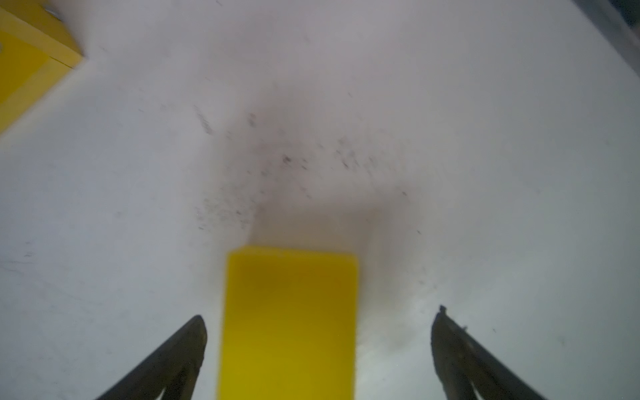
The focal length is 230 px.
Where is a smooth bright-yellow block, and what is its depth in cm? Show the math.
Pixel: (287, 349)
Endpoints: (223, 322), (355, 327)
Apparent size = √((355 − 223)² + (327 − 322)²) = 132 px
Actual size ≈ 6.6 cm
Depth = focal length × actual size / apparent size = 230 × 6.6 / 132 = 11.5 cm
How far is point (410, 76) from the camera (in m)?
0.136
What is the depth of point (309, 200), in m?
0.139
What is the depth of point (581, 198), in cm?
12.3
